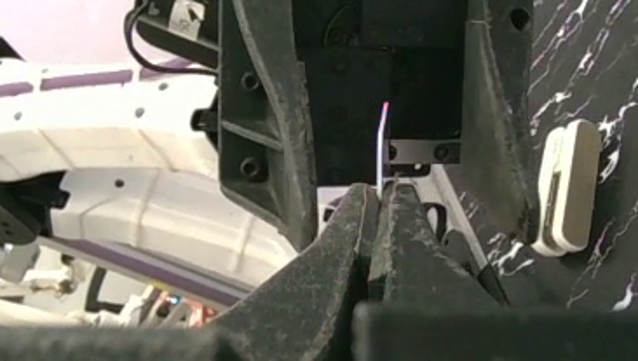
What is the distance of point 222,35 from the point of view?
0.254m

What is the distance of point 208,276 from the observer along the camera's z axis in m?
0.769

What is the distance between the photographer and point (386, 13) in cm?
26.2

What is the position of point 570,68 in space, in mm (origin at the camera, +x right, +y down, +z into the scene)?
(225, -99, 648)

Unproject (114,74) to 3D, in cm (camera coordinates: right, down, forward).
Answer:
(-11.8, -6.3, 45.9)

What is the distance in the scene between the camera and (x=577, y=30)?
2.173 feet

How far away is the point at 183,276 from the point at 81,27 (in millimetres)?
275

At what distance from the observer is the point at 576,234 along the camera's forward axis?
53.3 centimetres

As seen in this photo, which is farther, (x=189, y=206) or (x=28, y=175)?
(x=189, y=206)

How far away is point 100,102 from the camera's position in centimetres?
45.0

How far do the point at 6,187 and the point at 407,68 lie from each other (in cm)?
34.0

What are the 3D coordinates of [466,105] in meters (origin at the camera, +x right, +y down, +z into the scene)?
(0.050, -0.025, 0.252)

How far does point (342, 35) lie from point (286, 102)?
0.189 ft

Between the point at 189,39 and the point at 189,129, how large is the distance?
83 mm

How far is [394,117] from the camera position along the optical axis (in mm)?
276

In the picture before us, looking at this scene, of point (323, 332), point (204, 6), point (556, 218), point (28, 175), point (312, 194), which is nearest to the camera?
point (323, 332)

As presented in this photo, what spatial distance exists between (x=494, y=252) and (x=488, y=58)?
43.7 centimetres

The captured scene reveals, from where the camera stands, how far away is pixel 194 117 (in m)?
0.421

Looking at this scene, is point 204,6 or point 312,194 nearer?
point 312,194

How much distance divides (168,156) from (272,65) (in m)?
0.233

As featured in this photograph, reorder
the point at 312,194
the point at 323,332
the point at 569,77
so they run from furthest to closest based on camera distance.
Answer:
1. the point at 569,77
2. the point at 312,194
3. the point at 323,332

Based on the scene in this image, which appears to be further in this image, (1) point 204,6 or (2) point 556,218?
(2) point 556,218

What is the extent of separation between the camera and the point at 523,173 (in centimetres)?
20.9
